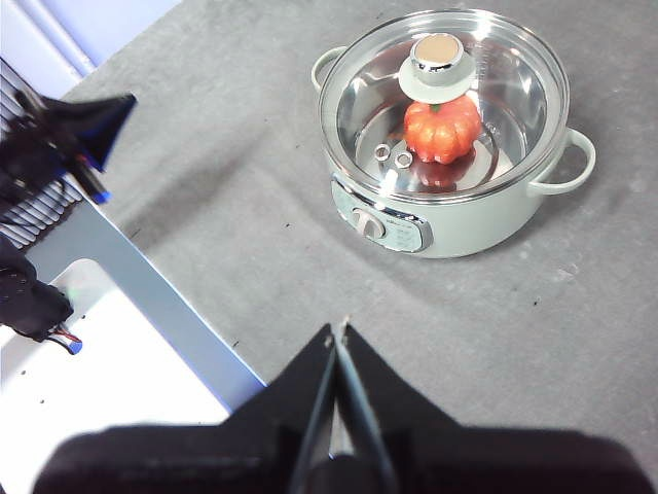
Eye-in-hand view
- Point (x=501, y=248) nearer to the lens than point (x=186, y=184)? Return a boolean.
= True
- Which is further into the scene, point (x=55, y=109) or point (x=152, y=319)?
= point (x=152, y=319)
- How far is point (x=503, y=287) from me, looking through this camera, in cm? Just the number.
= 49.9
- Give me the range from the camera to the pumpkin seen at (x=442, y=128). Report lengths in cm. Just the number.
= 47.3
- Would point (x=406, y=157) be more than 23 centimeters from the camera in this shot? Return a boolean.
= True
